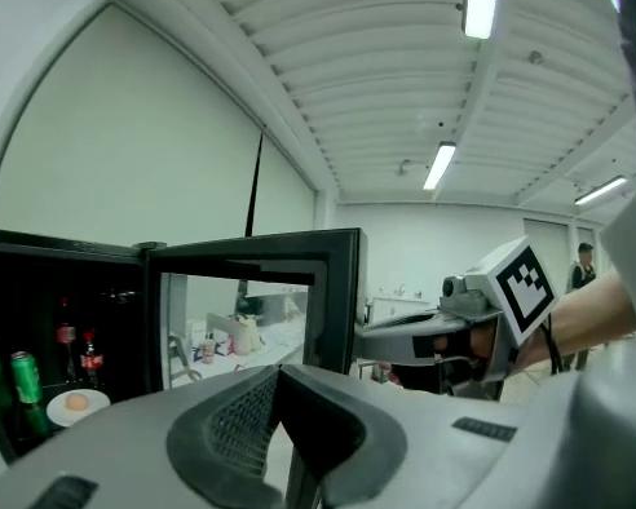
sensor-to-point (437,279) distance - 12.3 feet
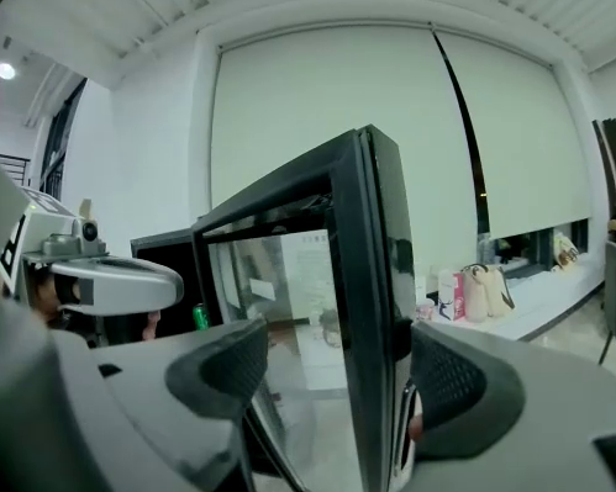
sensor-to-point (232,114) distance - 3.5 feet
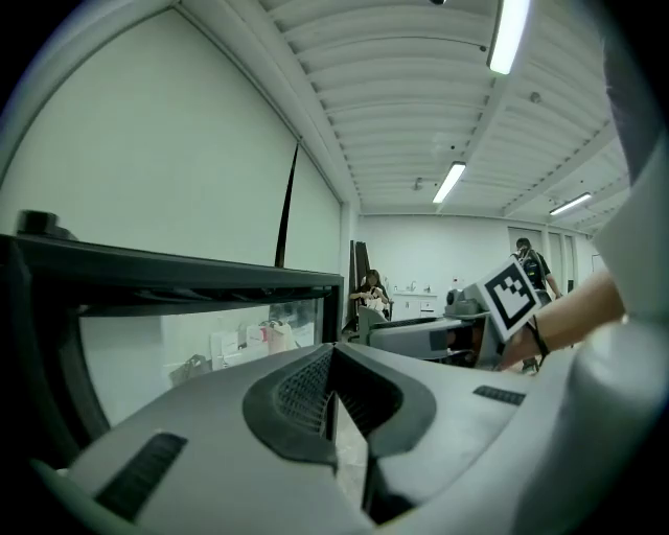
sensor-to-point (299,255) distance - 6.0 feet
